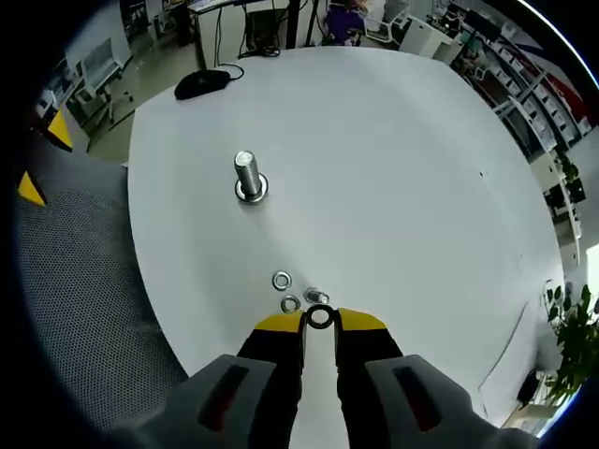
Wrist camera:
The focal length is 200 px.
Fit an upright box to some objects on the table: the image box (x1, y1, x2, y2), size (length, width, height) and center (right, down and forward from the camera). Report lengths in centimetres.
- silver metal bolt: [234, 152, 268, 203]; [3.4, 2.7, 6.7]; [-5.1, -4.1, 18.6] cm

